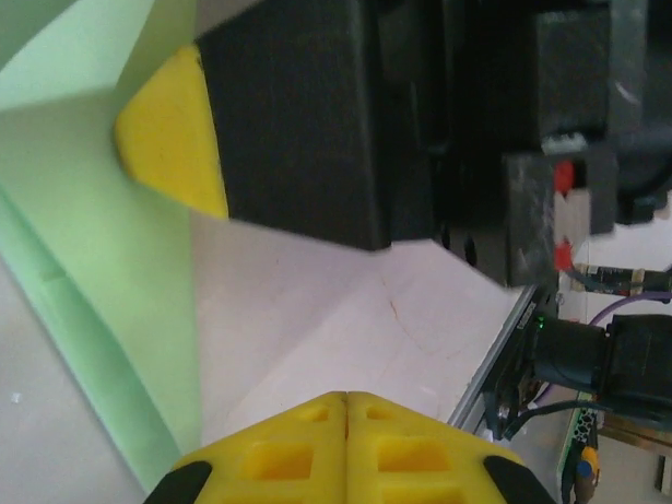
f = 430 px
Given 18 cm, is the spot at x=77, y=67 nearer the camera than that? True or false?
true
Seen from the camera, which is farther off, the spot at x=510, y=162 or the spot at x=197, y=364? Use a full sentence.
Measured from the camera, the farther of the spot at x=510, y=162 and the spot at x=197, y=364 is the spot at x=197, y=364.
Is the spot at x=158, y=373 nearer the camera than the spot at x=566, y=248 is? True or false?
false
